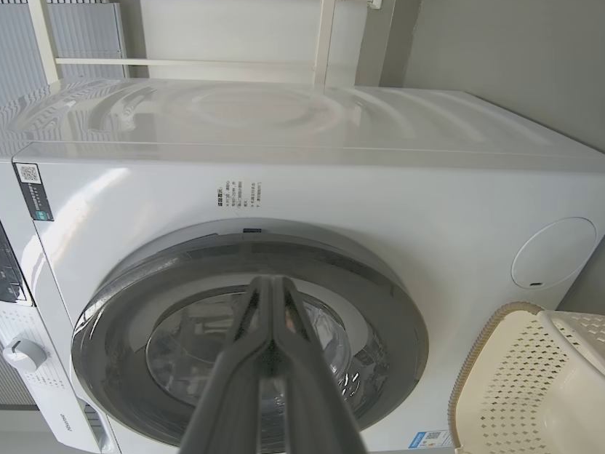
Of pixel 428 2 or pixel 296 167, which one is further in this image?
pixel 428 2

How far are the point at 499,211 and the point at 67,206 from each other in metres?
0.442

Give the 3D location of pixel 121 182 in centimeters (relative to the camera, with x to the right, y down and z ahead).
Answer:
(-17.2, -4.2, 31.5)

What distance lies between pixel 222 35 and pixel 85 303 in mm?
843

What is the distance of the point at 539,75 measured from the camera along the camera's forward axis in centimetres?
55.4

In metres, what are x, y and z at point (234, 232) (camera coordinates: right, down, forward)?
(-0.066, 0.006, 0.335)

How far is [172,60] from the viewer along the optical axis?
0.938 m

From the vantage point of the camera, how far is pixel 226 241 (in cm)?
32.5

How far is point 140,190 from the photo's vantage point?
321 mm

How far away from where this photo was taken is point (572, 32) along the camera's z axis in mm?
502

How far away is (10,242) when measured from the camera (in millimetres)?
337

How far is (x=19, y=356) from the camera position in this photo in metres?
0.407

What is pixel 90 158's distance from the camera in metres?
0.304

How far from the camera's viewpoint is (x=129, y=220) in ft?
1.099

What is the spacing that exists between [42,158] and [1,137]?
0.077 metres

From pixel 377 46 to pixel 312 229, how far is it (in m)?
0.815

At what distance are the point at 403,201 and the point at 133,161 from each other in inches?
10.50

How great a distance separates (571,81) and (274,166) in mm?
440

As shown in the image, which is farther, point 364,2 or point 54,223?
point 364,2

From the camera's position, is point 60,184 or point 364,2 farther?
point 364,2

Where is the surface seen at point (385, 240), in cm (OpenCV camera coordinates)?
(8.7, 1.5, 39.1)
